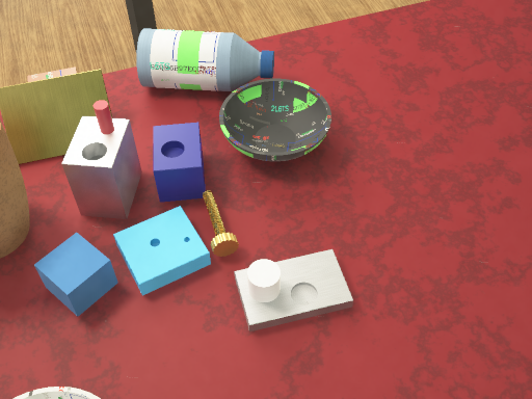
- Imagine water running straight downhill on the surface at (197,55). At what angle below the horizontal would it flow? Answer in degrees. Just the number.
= 42
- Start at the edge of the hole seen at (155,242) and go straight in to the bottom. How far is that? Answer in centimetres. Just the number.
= 0.7
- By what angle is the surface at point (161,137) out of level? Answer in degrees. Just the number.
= 1
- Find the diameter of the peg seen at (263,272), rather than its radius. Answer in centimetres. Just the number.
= 2.7
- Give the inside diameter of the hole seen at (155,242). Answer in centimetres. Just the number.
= 0.9
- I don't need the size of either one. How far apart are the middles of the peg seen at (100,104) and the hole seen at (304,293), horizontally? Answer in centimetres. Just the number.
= 22.3
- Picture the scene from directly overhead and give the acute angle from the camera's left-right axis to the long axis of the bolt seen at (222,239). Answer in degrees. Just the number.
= 72
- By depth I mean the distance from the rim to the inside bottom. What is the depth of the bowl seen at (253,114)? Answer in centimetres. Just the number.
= 3.4
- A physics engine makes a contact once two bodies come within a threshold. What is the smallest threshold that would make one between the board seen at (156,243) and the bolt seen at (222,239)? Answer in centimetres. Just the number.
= 0.4
